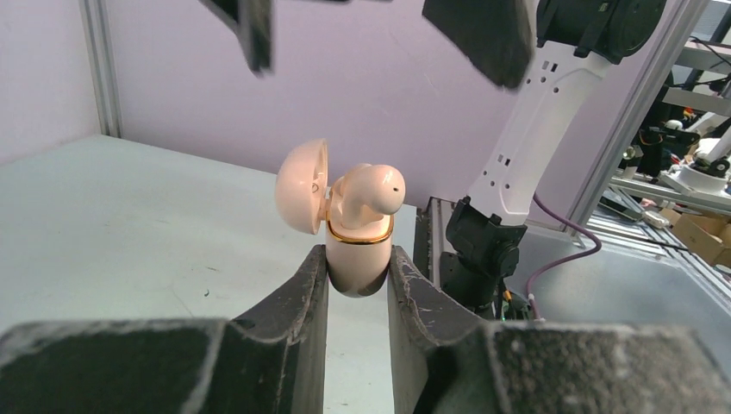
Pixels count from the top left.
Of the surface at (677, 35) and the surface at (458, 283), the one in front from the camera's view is the surface at (458, 283).
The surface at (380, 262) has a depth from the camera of twelve centimetres.
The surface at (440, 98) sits seventy-one centimetres from the camera.
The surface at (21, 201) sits fifty-four centimetres from the camera.
